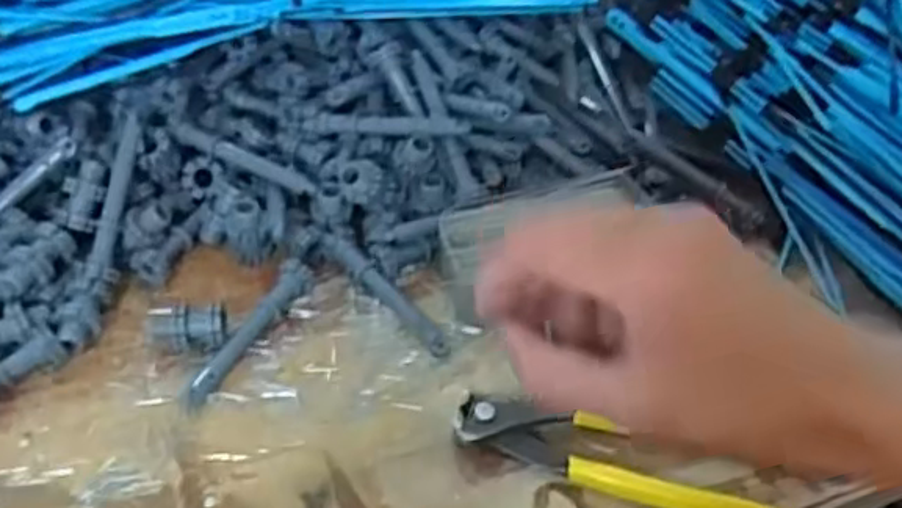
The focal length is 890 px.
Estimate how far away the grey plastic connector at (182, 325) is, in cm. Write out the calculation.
Endpoints: (146, 327), (228, 327)
True size ≈ 4.2 cm
Size in the image = 228 - 146 = 82 px
Distance from the camera = focal length * true size / size in the image = 890 * 4.2 / 82 = 45.6 cm
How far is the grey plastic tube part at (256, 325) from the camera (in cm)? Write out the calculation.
Endpoints: (305, 264), (189, 410)
True size ≈ 9.6 cm
Size in the image = sqrt((305 - 189)^2 + (410 - 264)^2) = 186 px
Distance from the camera = focal length * true size / size in the image = 890 * 9.6 / 186 = 45.9 cm
